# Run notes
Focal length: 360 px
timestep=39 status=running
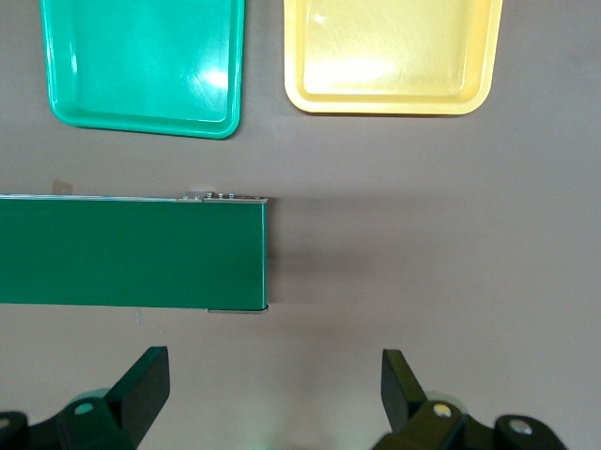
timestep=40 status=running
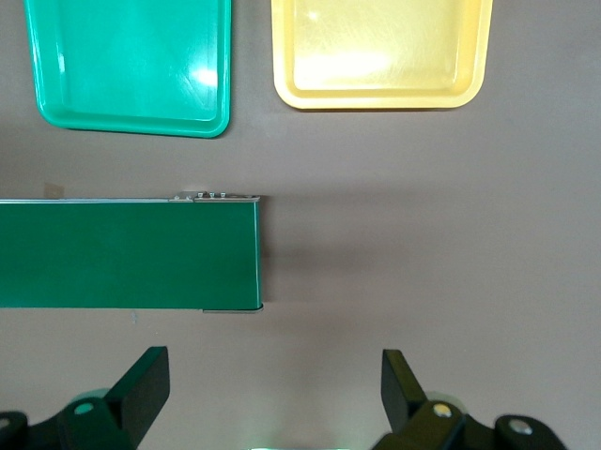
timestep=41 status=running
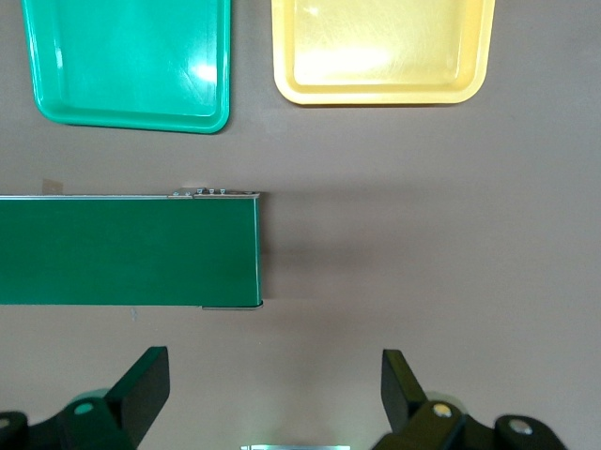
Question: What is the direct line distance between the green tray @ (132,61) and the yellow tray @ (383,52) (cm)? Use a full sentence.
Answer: The green tray @ (132,61) and the yellow tray @ (383,52) sit about 33.0 centimetres from each other.

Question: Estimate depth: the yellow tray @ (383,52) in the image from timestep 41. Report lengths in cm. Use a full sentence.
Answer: The depth of the yellow tray @ (383,52) in the image from timestep 41 is 46.9 centimetres.

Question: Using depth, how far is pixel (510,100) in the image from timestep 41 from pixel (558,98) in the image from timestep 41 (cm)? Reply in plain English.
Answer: Straight-line distance, pixel (510,100) in the image from timestep 41 to pixel (558,98) in the image from timestep 41: 6.4 centimetres.

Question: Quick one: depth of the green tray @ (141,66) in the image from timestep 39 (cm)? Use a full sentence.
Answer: Measured from the camera, the green tray @ (141,66) in the image from timestep 39 is 48.6 centimetres away.

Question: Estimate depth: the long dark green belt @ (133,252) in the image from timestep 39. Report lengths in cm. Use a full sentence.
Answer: As far as I can tell, the long dark green belt @ (133,252) in the image from timestep 39 is 47.9 centimetres from the camera.

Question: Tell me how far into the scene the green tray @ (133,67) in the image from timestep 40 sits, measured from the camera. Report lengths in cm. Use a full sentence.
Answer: Measured from the camera, the green tray @ (133,67) in the image from timestep 40 is 48.1 centimetres away.

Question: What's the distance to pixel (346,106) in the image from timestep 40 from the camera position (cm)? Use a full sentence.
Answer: Pixel (346,106) in the image from timestep 40 appears at a camera distance of 47.2 centimetres.

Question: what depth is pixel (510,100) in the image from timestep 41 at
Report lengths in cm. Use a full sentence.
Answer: Along the camera's viewing axis, pixel (510,100) in the image from timestep 41 is 48.4 centimetres out.

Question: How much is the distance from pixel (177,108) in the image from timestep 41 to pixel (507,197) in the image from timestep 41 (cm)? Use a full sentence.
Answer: The segment joining pixel (177,108) in the image from timestep 41 and pixel (507,197) in the image from timestep 41 has a length of 47.9 centimetres.

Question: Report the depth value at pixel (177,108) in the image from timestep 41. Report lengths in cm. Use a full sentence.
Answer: The z-distance from the camera to pixel (177,108) in the image from timestep 41 is 49.0 centimetres.

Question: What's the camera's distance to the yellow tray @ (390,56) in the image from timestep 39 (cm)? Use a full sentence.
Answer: The yellow tray @ (390,56) in the image from timestep 39 lies at roughly 47.9 centimetres from the camera.

